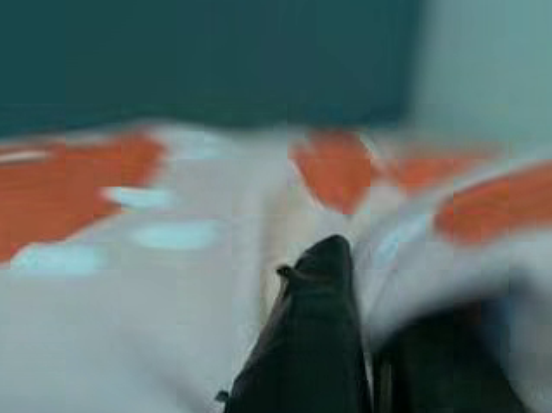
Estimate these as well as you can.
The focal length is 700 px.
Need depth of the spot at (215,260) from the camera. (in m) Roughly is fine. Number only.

0.11

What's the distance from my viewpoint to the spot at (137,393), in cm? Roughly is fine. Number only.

9

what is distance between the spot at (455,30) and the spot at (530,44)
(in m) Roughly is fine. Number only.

0.11

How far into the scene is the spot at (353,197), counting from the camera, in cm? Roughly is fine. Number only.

11

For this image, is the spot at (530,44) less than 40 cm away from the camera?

No.

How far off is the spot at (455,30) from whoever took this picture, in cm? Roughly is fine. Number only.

90

